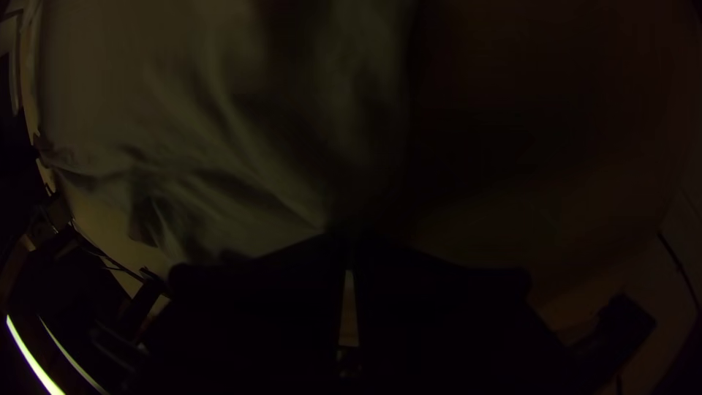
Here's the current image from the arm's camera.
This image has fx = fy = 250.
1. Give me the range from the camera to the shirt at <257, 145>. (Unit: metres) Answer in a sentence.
From the lens, the shirt at <257, 145> is about 0.091 m away.
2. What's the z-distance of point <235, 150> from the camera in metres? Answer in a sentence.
From the viewpoint of this photo, point <235, 150> is 0.096 m away.
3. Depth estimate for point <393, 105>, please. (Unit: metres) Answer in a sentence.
The camera is separated from point <393, 105> by 0.081 m.
